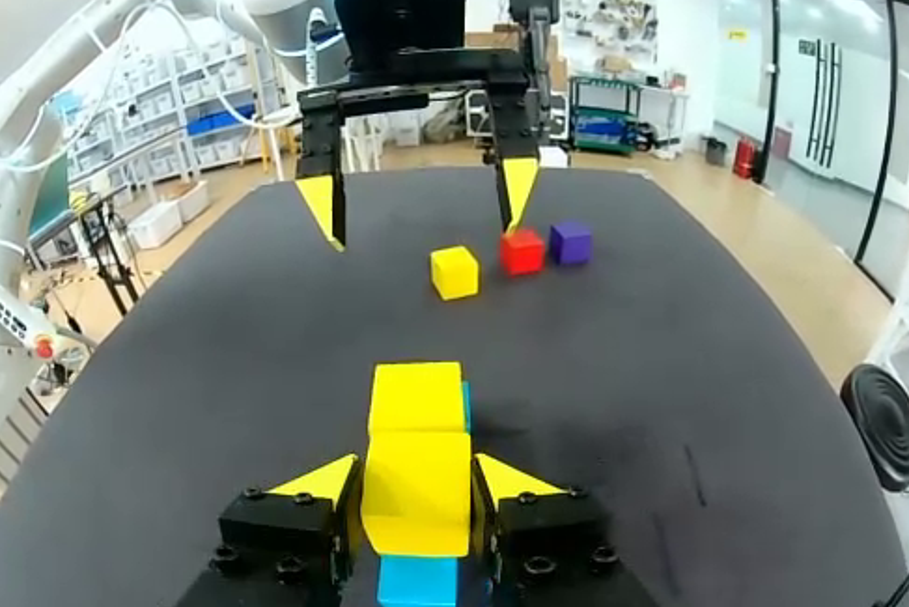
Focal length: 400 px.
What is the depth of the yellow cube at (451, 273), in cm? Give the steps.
Physical size ~ 3.9 cm
Edges: (431, 277), (479, 269)
Apparent size = sqrt((479 - 431)**2 + (277 - 269)**2) = 49 px
Depth = focal length * physical size / apparent size = 400 * 3.9 / 49 = 31.8 cm
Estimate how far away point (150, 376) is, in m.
0.26
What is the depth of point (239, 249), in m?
0.43
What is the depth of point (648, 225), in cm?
41.6
